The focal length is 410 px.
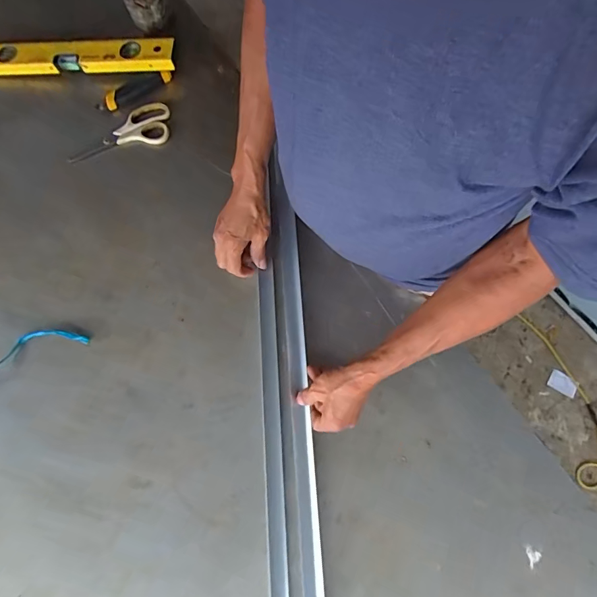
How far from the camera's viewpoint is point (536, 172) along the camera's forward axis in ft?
0.788

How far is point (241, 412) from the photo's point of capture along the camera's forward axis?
61.7 cm

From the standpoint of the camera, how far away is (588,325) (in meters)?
1.366

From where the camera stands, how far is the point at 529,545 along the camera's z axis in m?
0.569

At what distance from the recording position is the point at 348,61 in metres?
0.254

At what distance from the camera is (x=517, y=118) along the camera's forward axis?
0.706ft

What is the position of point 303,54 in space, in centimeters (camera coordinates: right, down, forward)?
(0.3, -16.3, 27.6)

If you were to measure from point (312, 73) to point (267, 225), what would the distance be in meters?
0.325

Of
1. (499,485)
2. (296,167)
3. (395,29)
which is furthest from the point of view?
(499,485)

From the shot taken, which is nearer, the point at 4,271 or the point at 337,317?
the point at 337,317

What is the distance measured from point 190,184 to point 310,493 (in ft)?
1.725

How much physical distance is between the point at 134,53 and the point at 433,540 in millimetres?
926

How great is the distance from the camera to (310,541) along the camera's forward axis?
0.562 m

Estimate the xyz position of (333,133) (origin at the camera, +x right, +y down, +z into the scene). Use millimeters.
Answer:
(28, -132, 331)

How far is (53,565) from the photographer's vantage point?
57.5cm

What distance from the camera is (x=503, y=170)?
0.826 feet

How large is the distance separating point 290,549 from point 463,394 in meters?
0.328

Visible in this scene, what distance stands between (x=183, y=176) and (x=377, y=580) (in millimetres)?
684

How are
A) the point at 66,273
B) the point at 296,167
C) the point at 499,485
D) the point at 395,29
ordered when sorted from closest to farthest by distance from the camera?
the point at 395,29
the point at 296,167
the point at 499,485
the point at 66,273

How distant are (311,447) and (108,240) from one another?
500 mm

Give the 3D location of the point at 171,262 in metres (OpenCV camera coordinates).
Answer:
(-0.209, -0.059, 0.682)

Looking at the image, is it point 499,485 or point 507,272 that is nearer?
point 507,272
